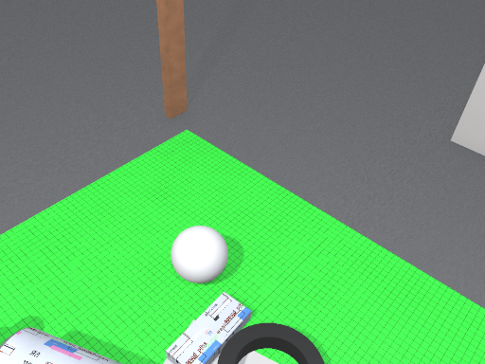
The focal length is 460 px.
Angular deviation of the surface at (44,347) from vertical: 66 degrees
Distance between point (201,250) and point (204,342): 96 mm
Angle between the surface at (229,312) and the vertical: 90 degrees
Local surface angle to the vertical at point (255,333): 89 degrees
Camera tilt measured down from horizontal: 42 degrees
